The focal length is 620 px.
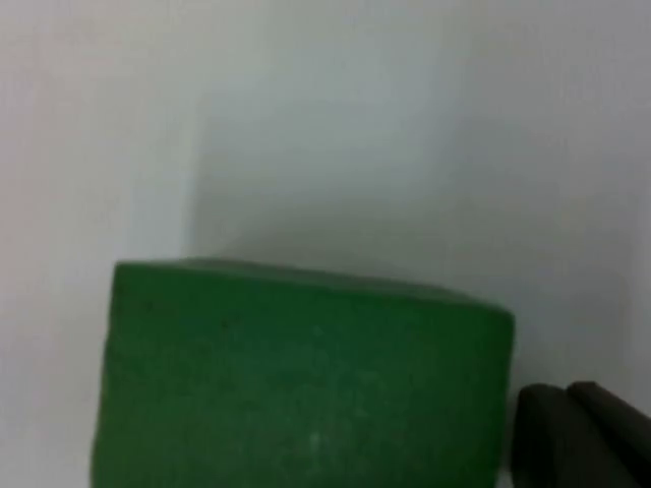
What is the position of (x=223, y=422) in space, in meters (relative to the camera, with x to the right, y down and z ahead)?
(-0.013, 0.021, 0.082)

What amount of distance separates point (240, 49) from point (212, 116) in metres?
0.016

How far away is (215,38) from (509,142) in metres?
0.068

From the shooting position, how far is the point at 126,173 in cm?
13.6

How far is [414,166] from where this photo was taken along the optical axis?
13.5cm

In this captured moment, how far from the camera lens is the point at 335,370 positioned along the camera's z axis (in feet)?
0.272

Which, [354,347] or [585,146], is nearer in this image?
[354,347]

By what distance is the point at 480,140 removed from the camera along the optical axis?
0.135 metres

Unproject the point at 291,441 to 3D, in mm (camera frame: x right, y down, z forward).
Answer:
(-4, 24, 82)

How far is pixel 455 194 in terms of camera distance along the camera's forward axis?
0.135m

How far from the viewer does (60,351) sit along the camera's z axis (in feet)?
0.443

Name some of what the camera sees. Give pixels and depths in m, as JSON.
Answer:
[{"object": "green cube", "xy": [300, 381], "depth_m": 0.083}]

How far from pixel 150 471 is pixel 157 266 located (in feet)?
0.089

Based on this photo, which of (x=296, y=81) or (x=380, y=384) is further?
(x=296, y=81)

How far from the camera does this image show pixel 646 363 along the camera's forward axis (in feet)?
0.437

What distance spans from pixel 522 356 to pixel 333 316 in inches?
2.61

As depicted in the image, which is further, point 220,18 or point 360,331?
point 220,18

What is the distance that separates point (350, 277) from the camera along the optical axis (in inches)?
4.98
